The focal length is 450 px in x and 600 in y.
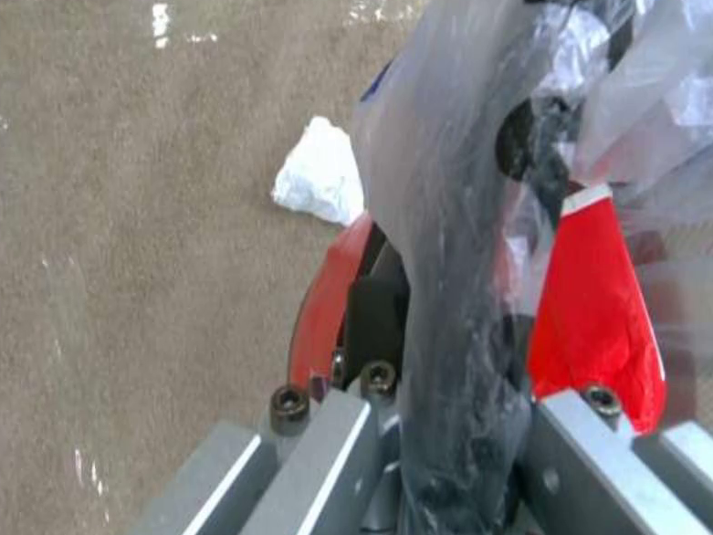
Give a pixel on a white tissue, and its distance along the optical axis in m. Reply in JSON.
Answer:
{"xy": [321, 174], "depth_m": 0.467}

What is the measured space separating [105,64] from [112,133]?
52 millimetres

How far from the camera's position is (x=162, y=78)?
44.5cm

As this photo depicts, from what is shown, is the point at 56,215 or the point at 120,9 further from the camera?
the point at 120,9

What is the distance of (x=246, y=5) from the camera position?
489mm

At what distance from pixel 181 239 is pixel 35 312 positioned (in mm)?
125

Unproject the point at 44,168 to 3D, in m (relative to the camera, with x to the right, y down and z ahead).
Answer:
(-0.274, -0.065, 0.397)

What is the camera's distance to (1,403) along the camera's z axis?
0.366 m

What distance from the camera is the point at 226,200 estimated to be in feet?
1.491

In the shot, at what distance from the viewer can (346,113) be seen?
0.520 meters

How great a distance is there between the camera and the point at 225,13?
47.8 centimetres

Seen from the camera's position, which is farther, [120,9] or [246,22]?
[246,22]

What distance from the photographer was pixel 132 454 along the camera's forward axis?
398mm

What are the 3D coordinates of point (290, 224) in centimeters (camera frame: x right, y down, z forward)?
(-7.0, -3.5, 47.9)

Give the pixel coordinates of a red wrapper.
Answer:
(595, 308)

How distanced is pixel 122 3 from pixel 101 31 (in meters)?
0.030

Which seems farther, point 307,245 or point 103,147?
point 307,245

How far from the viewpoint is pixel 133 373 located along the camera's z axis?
0.404 m

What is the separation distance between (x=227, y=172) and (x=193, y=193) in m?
0.037
